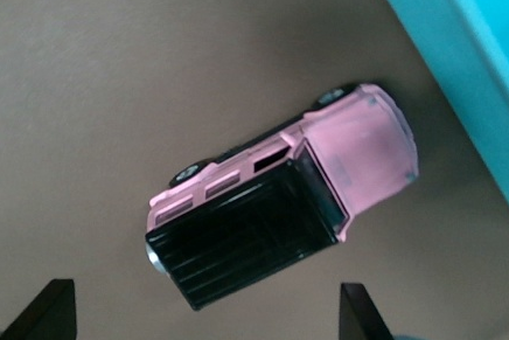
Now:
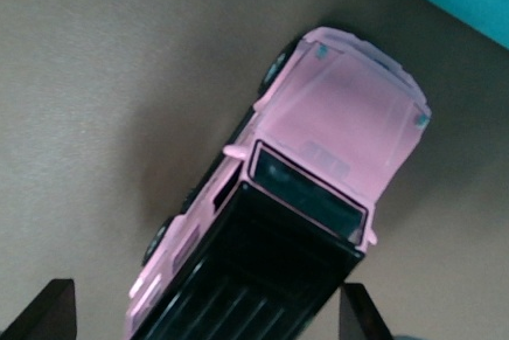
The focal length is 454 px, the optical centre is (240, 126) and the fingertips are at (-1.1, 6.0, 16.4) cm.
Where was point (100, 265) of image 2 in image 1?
[121, 175]
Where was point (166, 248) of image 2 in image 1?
[200, 180]
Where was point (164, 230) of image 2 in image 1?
[197, 168]
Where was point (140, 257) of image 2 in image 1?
[165, 180]
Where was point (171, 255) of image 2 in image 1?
[204, 186]
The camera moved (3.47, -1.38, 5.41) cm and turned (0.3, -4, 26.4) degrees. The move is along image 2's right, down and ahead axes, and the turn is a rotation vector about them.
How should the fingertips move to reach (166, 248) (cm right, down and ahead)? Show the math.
Match in image 1: (200, 180)
Lens distortion: small
With the camera's turn undone = (200, 180) rotated by (-0.3, 4, -26.4) degrees = (259, 187)
Parallax in x = 259 - 166 = 93 px
Pixels from centre = 259 - 240 = 19 px
Depth = (focal length × move right - pixels from centre × move ahead) / parallax = (454 × 3.47 - 19 × 5.41) / 93 = (1575.38 - 102.79) / 93 = 1472.59 / 93 = 15.8 cm
Right of the camera = (x - centre x) × depth / focal length = (166 - 240) × 15.8 / 454 = -2.6 cm
Down from the camera = (y - centre y) × depth / focal length = (248 - 126) × 15.8 / 454 = 4.2 cm
Offset = (right, down, depth) - fingertips = (-2.6, 4.2, 15.8) - (-1.1, 6.0, 16.4) = (-1.5, -1.8, -0.6) cm
Would closing now pinch that exact spot? maybe
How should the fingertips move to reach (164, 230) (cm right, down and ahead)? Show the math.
Match in image 1: (197, 168)
Lens distortion: small
With the camera's turn undone = (197, 168) rotated by (-0.3, 4, -26.4) degrees = (251, 178)
Parallax in x = 251 - 164 = 87 px
Pixels from centre = 251 - 240 = 11 px
Depth = (focal length × move right - pixels from centre × move ahead) / parallax = (454 × 3.47 - 11 × 5.41) / 87 = (1575.38 - 59.51) / 87 = 1515.87 / 87 = 17.4 cm
Right of the camera = (x - centre x) × depth / focal length = (164 - 240) × 17.4 / 454 = -2.9 cm
Down from the camera = (y - centre y) × depth / focal length = (230 - 126) × 17.4 / 454 = 4.0 cm
Offset = (right, down, depth) - fingertips = (-2.9, 4.0, 17.4) - (-1.1, 6.0, 16.4) = (-1.8, -2.0, 1.0) cm
Would closing now pinch that exact spot? no
